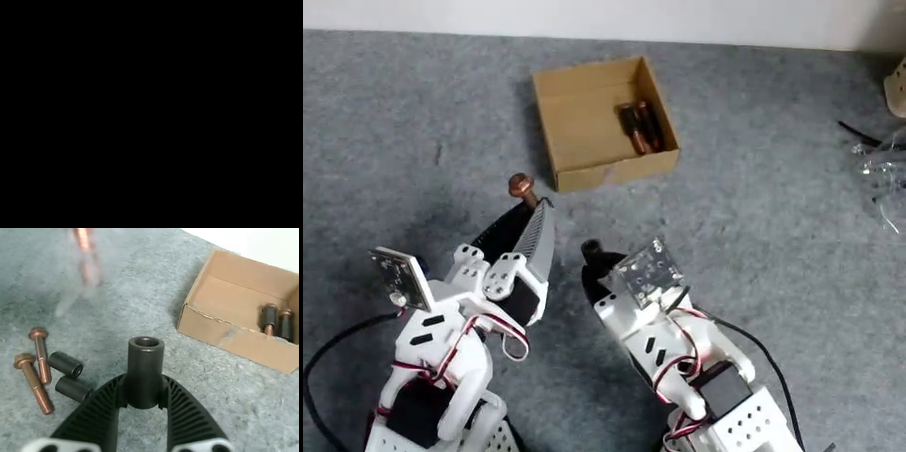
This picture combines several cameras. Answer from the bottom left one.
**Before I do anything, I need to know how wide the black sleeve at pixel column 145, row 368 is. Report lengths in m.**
Something like 0.017m.

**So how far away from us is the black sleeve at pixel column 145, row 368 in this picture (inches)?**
3.8in, roughly.

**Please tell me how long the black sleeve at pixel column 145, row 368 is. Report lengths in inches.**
It's 1.4in long.

